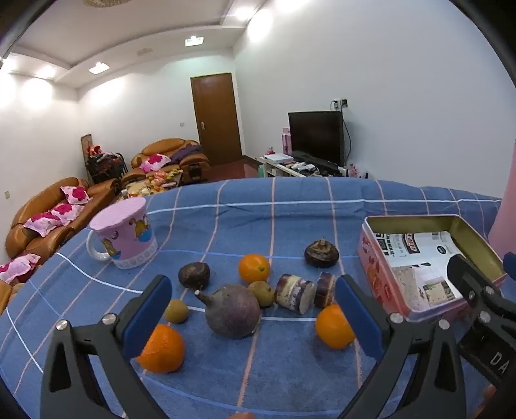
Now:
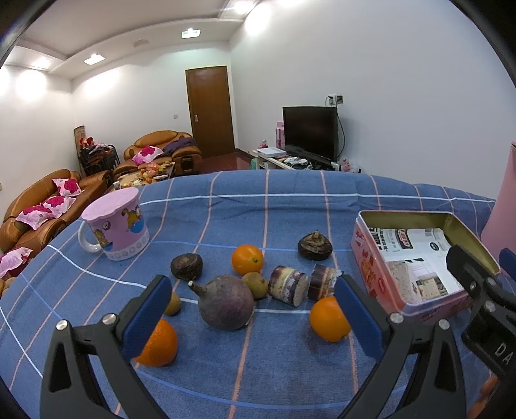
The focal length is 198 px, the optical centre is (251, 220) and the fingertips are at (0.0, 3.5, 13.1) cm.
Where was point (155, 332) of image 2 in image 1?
[161, 338]
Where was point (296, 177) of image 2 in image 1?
[301, 184]
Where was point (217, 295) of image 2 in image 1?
[223, 304]
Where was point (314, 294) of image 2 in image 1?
[320, 302]
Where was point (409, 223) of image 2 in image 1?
[415, 228]
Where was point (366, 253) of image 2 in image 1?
[373, 260]
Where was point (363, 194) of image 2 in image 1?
[369, 199]
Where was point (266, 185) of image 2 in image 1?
[273, 193]
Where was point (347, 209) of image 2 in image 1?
[353, 215]
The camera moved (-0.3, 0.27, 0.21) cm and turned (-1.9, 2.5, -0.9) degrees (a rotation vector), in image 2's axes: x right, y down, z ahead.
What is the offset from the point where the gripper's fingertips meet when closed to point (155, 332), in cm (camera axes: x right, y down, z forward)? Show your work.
Same point in image 1: (161, 338)
Lens distortion: too large to triangulate
Depth ≈ 12.2 cm
Right of the camera ≈ -7.4 cm
Down from the camera ≈ 8.6 cm
Offset = (right, down, depth) − fingertips = (-7.4, 8.6, 12.2) − (0.0, 3.5, 13.1) = (-7.4, 5.1, -0.9) cm
Would the fingertips close on that exact spot? no
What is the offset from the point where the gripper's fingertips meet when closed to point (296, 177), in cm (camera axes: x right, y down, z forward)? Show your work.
Same point in image 1: (301, 184)
Lens distortion: small
Corrected for the turn = (301, 184) rotated by (1.9, -2.5, 0.9) degrees = (293, 178)
Parallax in x = 293 − 296 = -3 px, too small to triangulate
Depth ≈ 30.9 cm
Right of the camera ≈ 7.2 cm
Down from the camera ≈ -7.0 cm
Offset = (right, down, depth) − fingertips = (7.2, -7.0, 30.9) − (0.0, 3.5, 13.1) = (7.2, -10.5, 17.8) cm
Would the fingertips close on that exact spot? no
